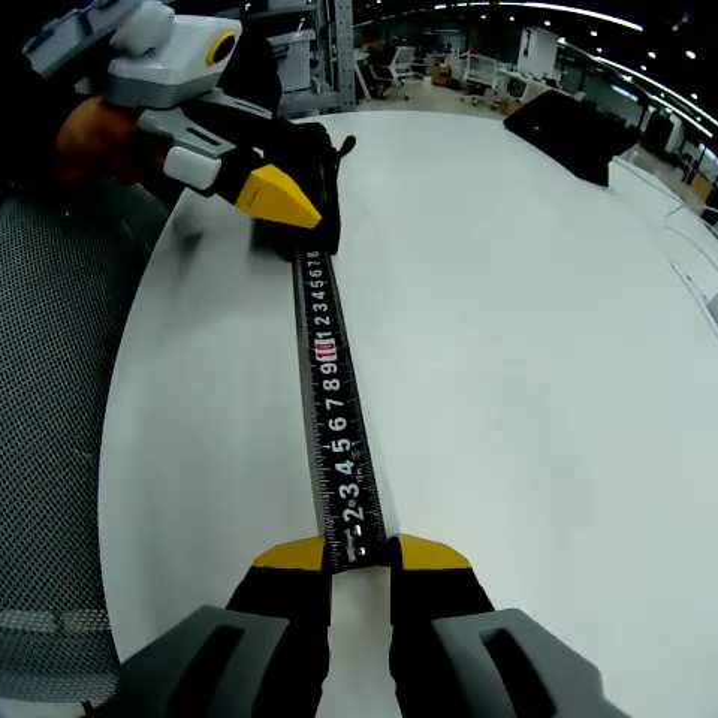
Depth reading at the tape measure near [344, 477] in mm?
118 millimeters
Measured side to side, is the tape measure near [344, 477] larger than 43 millimeters? Reply YES or NO.
NO
